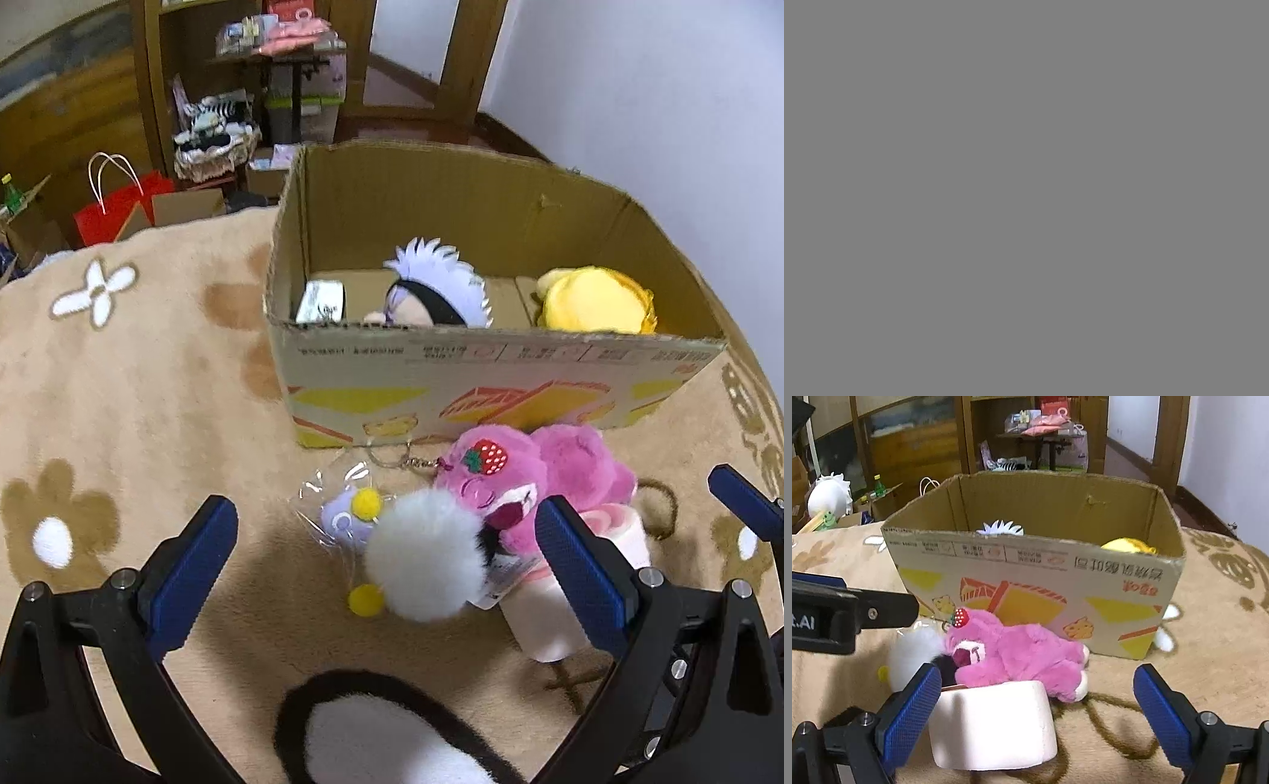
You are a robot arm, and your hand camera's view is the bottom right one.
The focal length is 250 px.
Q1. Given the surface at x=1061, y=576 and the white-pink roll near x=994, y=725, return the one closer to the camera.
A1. the white-pink roll near x=994, y=725

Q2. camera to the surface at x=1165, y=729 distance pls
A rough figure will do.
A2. approx. 0.07m

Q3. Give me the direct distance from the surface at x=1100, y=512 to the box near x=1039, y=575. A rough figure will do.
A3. approx. 0.14m

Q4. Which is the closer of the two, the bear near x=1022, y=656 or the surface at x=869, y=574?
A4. the bear near x=1022, y=656

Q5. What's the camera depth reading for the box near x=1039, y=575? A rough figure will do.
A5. approx. 0.17m

